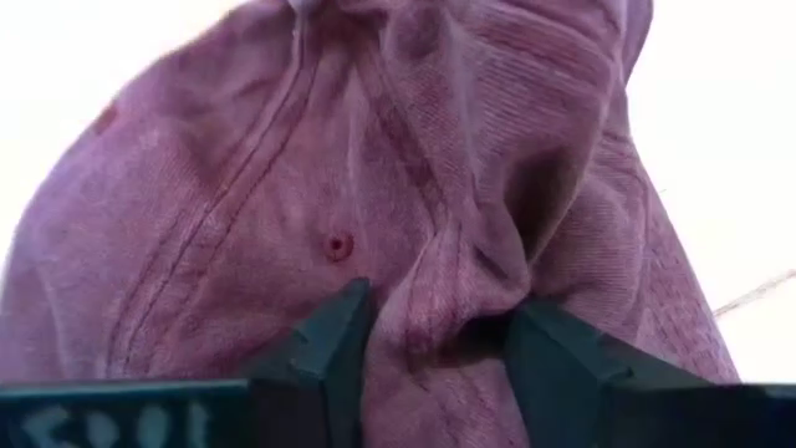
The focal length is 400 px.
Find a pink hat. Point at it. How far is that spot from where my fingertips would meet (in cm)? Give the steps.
Where the fingertips would meet: at (438, 298), depth ≈ 11.0 cm
Pink hat: at (382, 141), depth ≈ 10.8 cm
Forward = object depth - fingertip depth = 10.8 - 11.0 = -0.2 cm
Right of the fingertips ≈ -1.5 cm
Down from the fingertips ≈ -4.2 cm
Straight-line distance = √(forward² + right² + down²) = √((-0.2)² + (-1.5)² + (-4.2)²) = 4.5 cm
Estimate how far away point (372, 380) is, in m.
0.092
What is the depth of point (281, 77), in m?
0.116
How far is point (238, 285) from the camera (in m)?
0.108
